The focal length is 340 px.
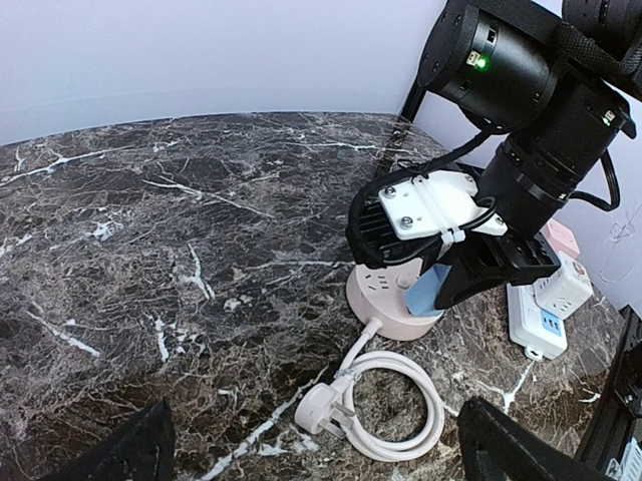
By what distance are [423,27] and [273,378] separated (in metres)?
0.82

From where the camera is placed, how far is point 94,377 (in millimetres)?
209

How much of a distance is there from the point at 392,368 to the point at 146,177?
0.35 metres

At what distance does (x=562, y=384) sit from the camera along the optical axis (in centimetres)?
31.4

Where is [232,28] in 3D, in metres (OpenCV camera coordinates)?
(-0.134, -0.356, 0.488)

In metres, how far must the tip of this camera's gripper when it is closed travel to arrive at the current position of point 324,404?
0.13

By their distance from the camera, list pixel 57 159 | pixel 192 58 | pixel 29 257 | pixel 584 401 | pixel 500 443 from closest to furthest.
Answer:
pixel 500 443 < pixel 29 257 < pixel 584 401 < pixel 57 159 < pixel 192 58

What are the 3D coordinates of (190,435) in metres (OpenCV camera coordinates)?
(-0.085, 0.135, 0.204)

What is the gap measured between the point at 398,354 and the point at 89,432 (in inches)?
10.18

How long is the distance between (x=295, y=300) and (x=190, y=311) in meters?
0.10

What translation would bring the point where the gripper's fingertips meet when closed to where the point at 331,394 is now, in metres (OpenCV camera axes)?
(0.011, 0.051, 0.129)

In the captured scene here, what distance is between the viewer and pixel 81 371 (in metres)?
0.21

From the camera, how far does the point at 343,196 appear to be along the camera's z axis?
464mm

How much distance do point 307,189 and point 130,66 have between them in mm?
345

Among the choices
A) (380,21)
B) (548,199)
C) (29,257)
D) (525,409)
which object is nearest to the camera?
(548,199)

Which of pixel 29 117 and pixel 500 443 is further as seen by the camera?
pixel 29 117

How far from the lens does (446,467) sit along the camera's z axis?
226mm

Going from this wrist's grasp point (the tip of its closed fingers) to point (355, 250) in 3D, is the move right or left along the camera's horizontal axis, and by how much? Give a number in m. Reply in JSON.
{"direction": "right", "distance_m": 0.022}

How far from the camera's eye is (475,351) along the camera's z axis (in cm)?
32.6

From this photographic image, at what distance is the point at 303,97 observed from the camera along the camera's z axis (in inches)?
26.52

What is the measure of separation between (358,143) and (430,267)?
1.271 ft

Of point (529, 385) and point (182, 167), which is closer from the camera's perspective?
point (529, 385)

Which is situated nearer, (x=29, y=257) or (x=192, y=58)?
(x=29, y=257)

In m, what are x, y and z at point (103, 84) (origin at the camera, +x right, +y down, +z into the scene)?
(-0.325, -0.245, 0.430)

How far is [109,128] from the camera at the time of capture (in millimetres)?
447

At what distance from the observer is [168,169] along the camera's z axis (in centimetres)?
40.9

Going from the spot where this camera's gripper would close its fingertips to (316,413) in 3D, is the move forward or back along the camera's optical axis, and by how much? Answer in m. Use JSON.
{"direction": "forward", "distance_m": 0.117}
